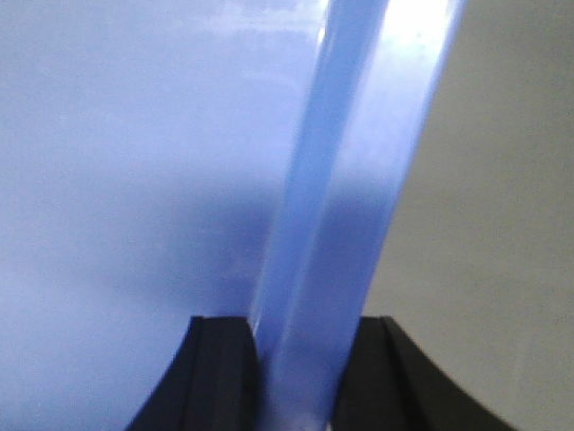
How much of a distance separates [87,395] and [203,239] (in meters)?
0.060

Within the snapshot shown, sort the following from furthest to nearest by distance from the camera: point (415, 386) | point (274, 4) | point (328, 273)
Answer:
point (274, 4), point (328, 273), point (415, 386)

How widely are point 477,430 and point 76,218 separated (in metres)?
0.112

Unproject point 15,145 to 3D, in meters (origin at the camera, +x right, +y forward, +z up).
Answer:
(-0.072, 0.139, 0.019)

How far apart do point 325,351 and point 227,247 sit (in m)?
0.059

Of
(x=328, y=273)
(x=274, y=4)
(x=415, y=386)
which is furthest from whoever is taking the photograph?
(x=274, y=4)

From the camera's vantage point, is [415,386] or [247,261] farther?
[247,261]

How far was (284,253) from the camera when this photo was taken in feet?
0.464

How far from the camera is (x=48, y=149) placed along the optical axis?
13.8 cm

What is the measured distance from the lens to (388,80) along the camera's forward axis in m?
0.094

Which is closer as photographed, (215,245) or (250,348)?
(250,348)

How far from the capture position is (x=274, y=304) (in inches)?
4.77

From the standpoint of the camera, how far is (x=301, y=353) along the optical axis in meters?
0.097

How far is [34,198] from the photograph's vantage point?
0.142 metres

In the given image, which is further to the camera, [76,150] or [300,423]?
[76,150]

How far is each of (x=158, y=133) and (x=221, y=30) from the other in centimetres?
3.1

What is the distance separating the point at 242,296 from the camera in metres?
0.149

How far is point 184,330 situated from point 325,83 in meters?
0.078

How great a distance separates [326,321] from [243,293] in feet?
0.182

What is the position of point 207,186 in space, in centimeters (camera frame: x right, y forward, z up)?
(-2.1, 13.7, 0.8)

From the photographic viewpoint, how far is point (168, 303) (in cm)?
14.6

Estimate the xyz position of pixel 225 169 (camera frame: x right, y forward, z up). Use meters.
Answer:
(-0.016, 0.137, 0.012)

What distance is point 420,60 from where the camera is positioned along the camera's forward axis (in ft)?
0.311
